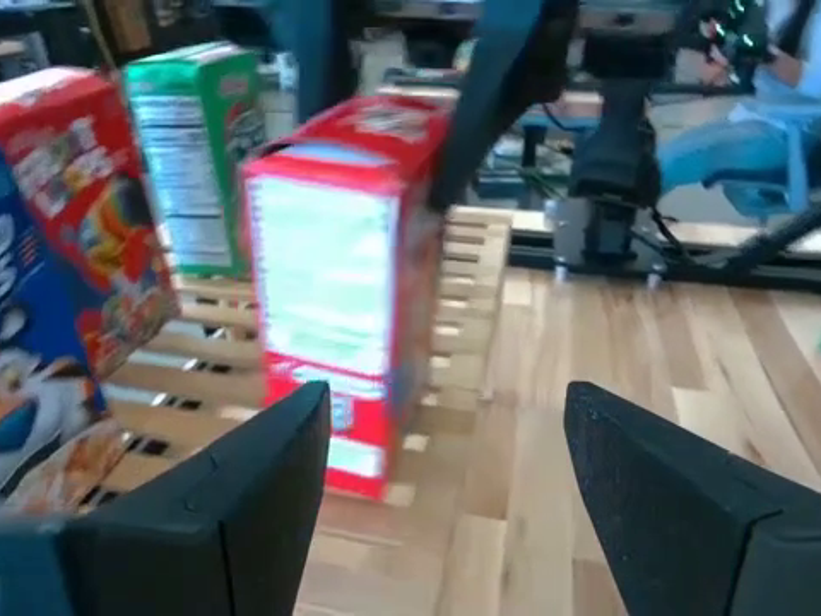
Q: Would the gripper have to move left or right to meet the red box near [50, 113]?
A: Left
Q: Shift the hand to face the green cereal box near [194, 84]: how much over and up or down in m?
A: Left by 0.116 m, up by 0.068 m
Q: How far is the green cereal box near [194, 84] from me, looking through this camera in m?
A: 0.273 m
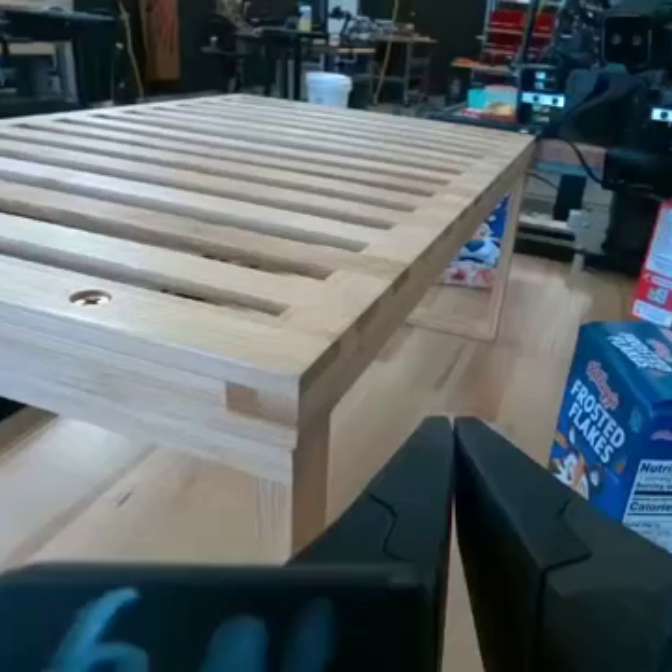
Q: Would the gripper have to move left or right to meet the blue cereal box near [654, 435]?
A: Right
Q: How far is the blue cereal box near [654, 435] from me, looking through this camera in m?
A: 0.212 m
